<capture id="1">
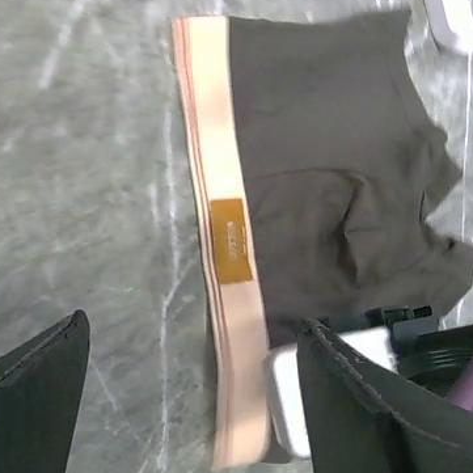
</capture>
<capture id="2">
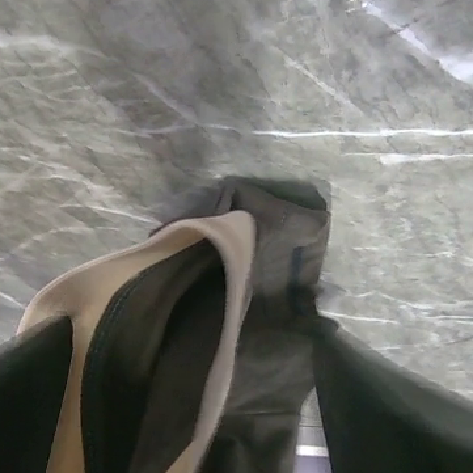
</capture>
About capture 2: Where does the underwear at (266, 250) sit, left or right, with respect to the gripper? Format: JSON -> {"answer": "right"}
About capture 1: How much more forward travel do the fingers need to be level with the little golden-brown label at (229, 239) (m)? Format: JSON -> {"answer_m": 0.155}
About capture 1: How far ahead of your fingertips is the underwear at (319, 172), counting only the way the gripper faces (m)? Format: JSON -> {"answer_m": 0.221}
